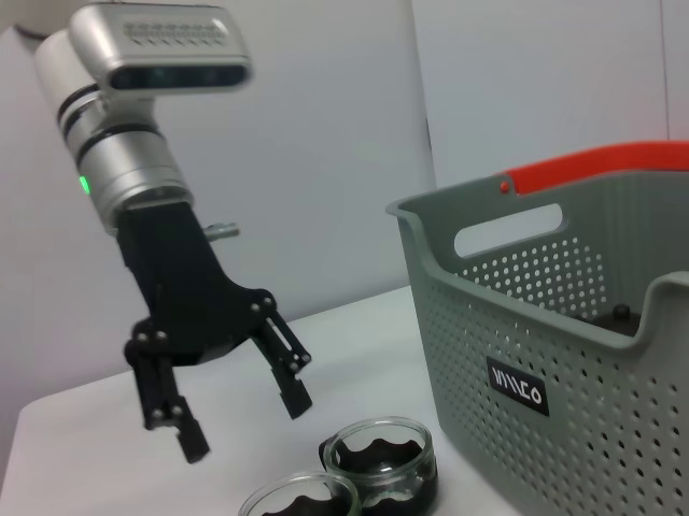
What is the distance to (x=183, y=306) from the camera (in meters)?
0.394

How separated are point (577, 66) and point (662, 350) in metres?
0.455

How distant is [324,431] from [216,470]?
3.87 inches

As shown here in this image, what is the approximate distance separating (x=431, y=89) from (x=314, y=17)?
7.08 inches

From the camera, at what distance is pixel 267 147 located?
33.73 inches

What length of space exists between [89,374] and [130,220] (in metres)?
0.517

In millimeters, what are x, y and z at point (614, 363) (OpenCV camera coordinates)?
(119, 47, 298)

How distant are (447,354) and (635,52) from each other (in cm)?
33.4

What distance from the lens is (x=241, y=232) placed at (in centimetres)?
87.1

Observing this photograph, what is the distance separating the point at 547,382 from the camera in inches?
13.78

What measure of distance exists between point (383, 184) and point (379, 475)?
549 millimetres

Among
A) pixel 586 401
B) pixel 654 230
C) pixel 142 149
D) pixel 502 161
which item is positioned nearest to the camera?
pixel 586 401

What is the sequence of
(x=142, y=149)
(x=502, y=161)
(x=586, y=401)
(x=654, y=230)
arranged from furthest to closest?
1. (x=502, y=161)
2. (x=654, y=230)
3. (x=142, y=149)
4. (x=586, y=401)

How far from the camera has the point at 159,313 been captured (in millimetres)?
387

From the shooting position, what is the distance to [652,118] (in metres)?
0.586

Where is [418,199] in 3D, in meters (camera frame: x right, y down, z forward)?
(0.055, -0.050, 0.527)

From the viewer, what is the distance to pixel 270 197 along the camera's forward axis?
87.4 cm

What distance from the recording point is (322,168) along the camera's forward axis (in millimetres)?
888

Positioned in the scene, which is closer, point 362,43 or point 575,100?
point 575,100

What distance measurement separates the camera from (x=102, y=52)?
369 mm

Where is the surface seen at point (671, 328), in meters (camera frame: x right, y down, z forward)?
(0.126, 0.027, 0.260)

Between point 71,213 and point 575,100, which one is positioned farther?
point 71,213

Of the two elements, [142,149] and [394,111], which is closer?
[142,149]
